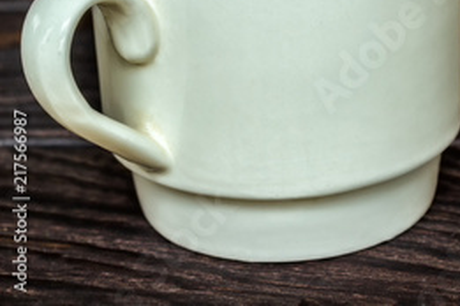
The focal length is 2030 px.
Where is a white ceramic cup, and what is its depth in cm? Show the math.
Pixel: (265, 50)
Edge pixels: (29, 14), (459, 85)
Apparent size = sqrt((459 - 29)^2 + (85 - 14)^2) = 436 px
True size: about 9.6 cm
Distance from the camera = focal length * true size / apparent size = 2030 * 9.6 / 436 = 44.7 cm
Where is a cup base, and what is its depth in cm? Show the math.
Pixel: (289, 220)
Edge pixels: (152, 224), (427, 210)
Apparent size = sqrt((427 - 152)^2 + (224 - 210)^2) = 275 px
True size: about 6.3 cm
Distance from the camera = focal length * true size / apparent size = 2030 * 6.3 / 275 = 46.5 cm
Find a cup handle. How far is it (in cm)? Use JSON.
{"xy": [57, 58], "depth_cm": 43.1}
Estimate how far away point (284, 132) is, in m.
0.443
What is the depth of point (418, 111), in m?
0.459
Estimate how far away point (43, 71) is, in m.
0.432
